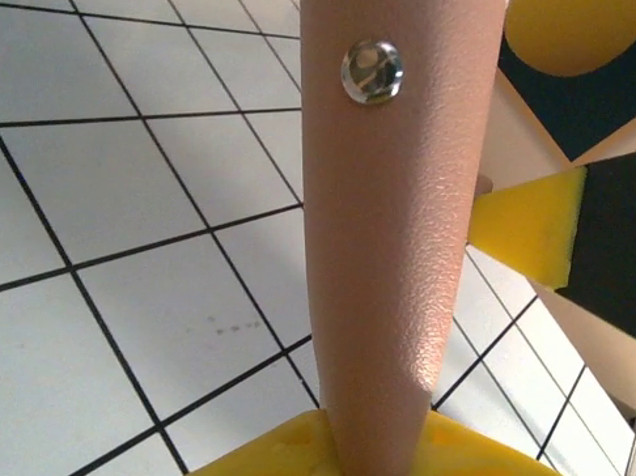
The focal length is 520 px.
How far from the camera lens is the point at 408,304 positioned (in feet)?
0.20

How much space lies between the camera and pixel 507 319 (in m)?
0.55

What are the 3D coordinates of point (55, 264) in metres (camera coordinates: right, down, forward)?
(-0.143, 0.015, 0.289)

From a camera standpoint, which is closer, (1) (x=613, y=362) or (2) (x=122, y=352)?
(2) (x=122, y=352)

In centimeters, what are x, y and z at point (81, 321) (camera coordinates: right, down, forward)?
(-12.6, 4.5, 28.1)

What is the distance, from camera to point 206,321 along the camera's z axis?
32.6cm

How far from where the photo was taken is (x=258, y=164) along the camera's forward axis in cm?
43.9

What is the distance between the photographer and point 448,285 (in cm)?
6.2

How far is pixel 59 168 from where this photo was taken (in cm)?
32.4

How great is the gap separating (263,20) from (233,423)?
1.447 feet

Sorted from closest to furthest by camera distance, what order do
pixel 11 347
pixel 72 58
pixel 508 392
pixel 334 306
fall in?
pixel 334 306, pixel 11 347, pixel 72 58, pixel 508 392

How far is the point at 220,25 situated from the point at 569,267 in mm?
470

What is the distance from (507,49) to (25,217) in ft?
1.90

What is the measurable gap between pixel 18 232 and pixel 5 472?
124mm

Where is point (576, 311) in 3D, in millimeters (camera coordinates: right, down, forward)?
(336, 96, 650)

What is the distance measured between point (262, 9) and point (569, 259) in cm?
53.6

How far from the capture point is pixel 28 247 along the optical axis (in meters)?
0.29

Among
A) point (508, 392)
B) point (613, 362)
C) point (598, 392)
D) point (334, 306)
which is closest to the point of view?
point (334, 306)

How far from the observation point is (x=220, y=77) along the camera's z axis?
1.547ft

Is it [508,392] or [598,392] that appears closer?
[508,392]

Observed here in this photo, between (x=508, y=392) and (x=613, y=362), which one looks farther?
(x=613, y=362)

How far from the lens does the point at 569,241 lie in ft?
0.44

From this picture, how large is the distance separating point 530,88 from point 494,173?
0.12 m
